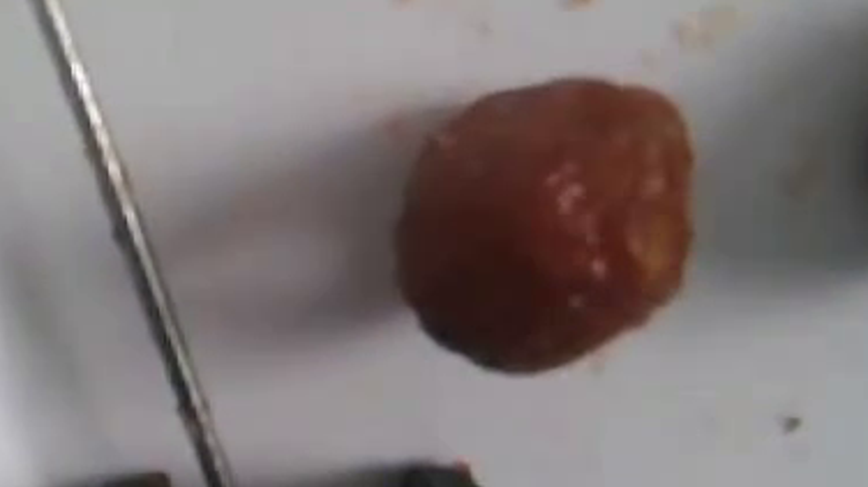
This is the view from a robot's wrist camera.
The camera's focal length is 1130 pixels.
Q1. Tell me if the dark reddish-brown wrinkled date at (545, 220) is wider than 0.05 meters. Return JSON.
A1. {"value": false}

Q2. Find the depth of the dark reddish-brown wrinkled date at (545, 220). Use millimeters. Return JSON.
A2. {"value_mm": 88}

